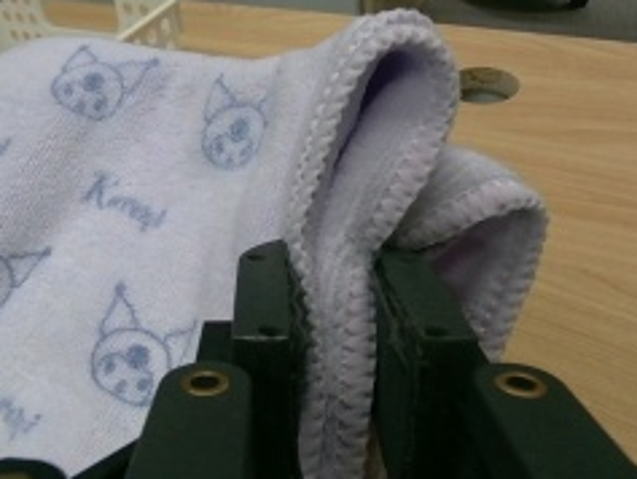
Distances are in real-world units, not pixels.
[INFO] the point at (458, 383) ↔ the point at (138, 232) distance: 0.092 meters.
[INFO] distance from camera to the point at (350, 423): 0.088 meters.
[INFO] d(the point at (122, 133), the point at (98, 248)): 0.036 meters.
